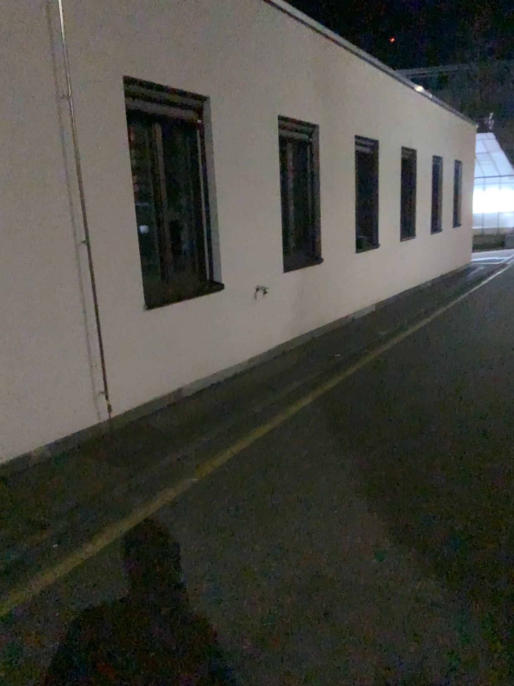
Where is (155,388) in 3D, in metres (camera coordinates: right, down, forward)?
(-0.84, 0.44, 4.75)

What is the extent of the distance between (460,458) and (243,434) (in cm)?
154

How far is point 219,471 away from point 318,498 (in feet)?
2.40

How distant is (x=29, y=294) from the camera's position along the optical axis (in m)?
3.59

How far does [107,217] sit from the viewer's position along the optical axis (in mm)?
4133

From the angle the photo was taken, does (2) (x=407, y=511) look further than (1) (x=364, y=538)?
Yes

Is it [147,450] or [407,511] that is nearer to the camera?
[407,511]

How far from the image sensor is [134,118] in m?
4.55

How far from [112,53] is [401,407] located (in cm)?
346

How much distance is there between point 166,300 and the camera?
4883 millimetres

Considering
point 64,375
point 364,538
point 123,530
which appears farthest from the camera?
point 64,375

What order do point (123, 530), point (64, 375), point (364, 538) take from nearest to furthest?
1. point (364, 538)
2. point (123, 530)
3. point (64, 375)

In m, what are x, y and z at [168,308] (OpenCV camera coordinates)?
(-0.74, -0.23, 4.85)

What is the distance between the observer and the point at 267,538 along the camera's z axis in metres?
2.83

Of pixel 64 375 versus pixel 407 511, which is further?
pixel 64 375

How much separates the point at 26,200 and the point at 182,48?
7.32ft

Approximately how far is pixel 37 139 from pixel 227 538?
2628 millimetres

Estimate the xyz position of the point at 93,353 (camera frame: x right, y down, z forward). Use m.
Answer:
(-1.17, 0.13, 4.11)

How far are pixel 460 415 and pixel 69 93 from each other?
11.9ft

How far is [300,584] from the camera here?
2.45 m

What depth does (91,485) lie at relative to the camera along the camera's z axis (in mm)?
3445

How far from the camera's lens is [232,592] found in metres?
2.43

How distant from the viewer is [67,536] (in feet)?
9.58
